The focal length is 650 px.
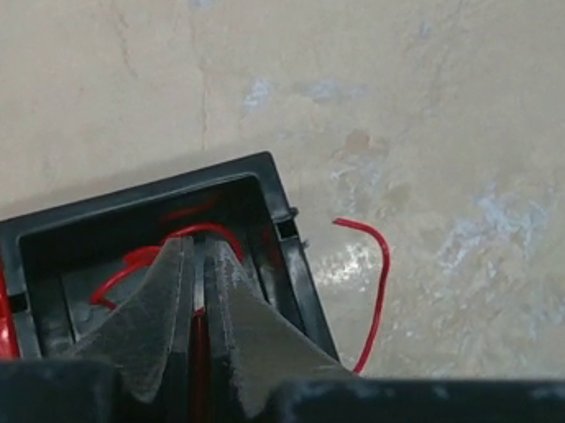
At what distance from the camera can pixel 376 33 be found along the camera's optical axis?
0.384 metres

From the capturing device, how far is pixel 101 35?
36.1 centimetres

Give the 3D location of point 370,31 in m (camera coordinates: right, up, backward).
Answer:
(0.051, 0.106, -0.383)

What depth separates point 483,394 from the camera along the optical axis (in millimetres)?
35

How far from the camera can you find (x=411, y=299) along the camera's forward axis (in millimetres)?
349

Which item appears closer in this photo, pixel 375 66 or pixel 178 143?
pixel 178 143

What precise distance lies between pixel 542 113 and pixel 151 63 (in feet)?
0.740

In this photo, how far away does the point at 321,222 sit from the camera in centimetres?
35.2

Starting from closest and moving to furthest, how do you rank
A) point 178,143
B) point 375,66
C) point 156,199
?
point 156,199 < point 178,143 < point 375,66

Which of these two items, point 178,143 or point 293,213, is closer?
point 293,213

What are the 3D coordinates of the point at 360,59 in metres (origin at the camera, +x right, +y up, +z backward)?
(0.044, 0.088, -0.378)

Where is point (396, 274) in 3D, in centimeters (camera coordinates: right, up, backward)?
(5.9, -3.3, -35.1)

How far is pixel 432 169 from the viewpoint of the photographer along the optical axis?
1.207ft

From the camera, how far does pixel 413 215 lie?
1.182ft

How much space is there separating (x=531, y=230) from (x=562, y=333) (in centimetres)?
5.5

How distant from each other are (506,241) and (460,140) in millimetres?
61

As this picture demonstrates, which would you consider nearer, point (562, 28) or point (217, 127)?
point (217, 127)

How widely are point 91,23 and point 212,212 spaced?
0.148m

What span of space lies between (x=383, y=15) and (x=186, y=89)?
0.415 feet

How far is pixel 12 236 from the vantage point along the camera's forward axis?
0.821 ft

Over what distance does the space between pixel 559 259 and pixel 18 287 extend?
10.93 inches

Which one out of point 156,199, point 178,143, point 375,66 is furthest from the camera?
point 375,66

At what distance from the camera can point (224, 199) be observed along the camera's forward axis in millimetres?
289
